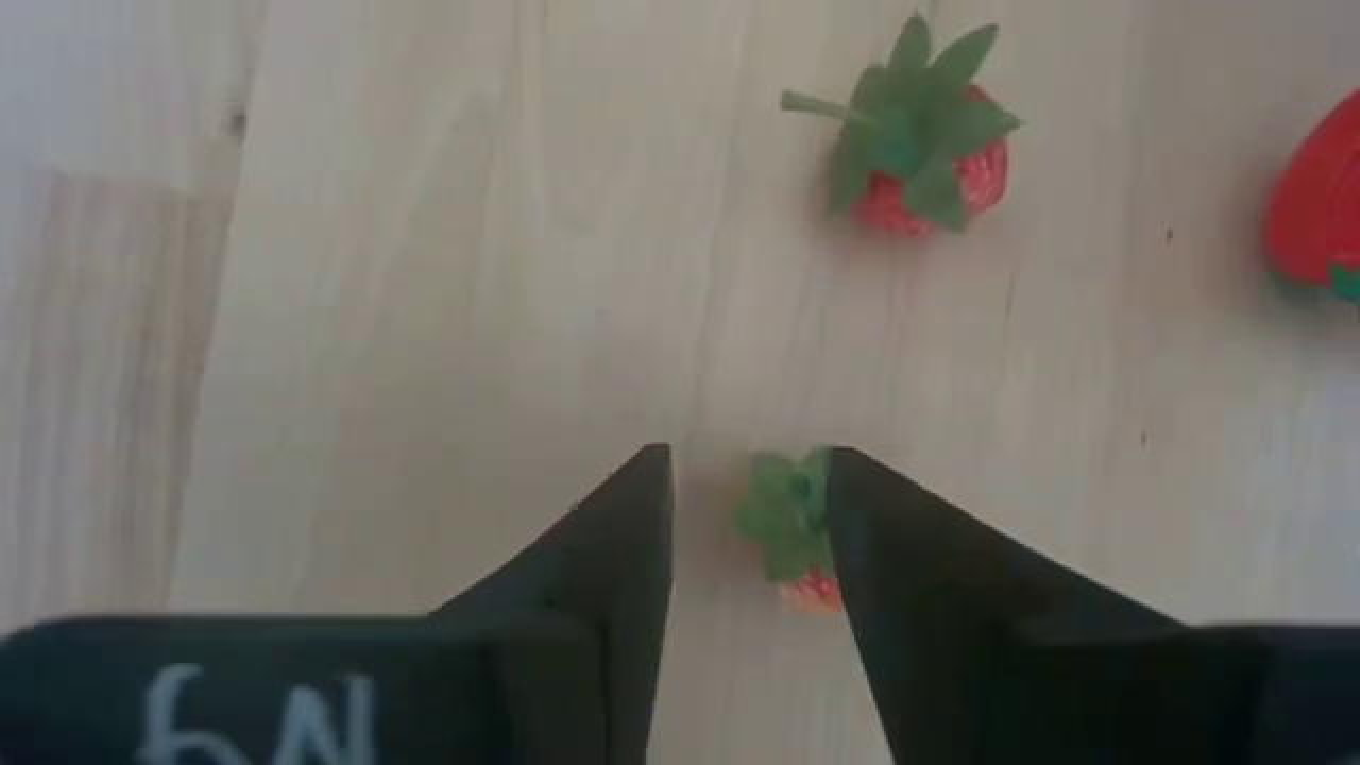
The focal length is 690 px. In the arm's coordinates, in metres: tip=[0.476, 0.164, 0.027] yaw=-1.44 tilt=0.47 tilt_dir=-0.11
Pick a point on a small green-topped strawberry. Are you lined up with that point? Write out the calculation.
Small green-topped strawberry: at (797, 540)
Going straight down, the gripper lands at: (719, 488)
Gap right in the image ≈ 0.015 m
Gap up in the image ≈ -0.010 m
Image right, in the arm's axes = (cos(yaw), sin(yaw)) = (cos(-1.44), sin(-1.44)) = (0.130, -0.991)
Image up, in the arm's axes = (-sin(yaw), cos(yaw)) = (0.991, 0.130)
Move = gap right × image right + gap up × image up = 0.015 × (0.130, -0.991) + (-0.010) × (0.991, 0.130) = (-0.008, -0.016) m
Target = tip + move = (0.476, 0.164) + (-0.008, -0.016) = (0.468, 0.148) m
Distance to move = √((-0.008)² + (-0.016)²) = 0.018 m
Lined up (within 0.02 m)? 0.018 < 0.02, so yes
